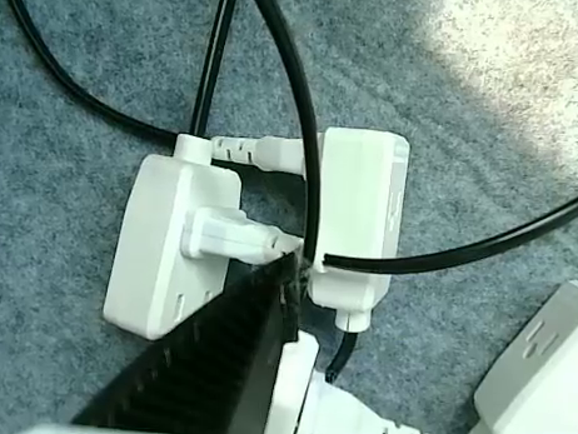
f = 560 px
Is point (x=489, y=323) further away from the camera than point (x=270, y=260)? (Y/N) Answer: Y
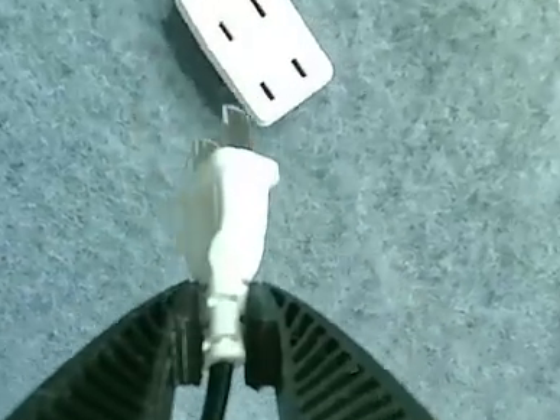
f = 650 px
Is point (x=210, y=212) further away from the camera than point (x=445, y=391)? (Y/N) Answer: N
